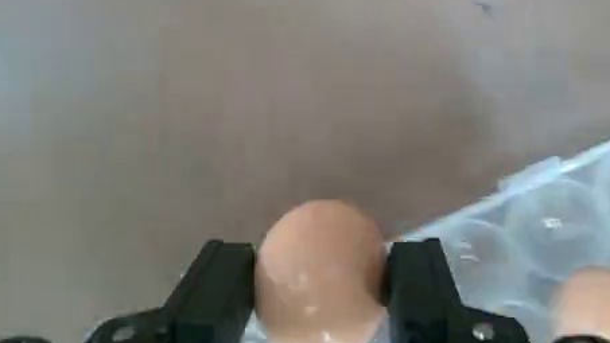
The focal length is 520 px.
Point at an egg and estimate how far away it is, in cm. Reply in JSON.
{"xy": [321, 258], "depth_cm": 12.4}
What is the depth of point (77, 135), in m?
0.328
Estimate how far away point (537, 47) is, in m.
0.275
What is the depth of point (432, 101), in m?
0.287
